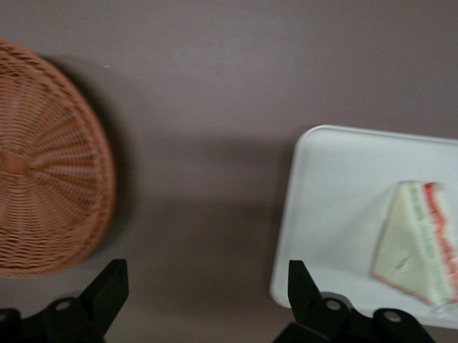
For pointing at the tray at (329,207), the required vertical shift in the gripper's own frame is down.
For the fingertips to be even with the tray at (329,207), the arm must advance 201 mm.
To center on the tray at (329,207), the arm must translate right.
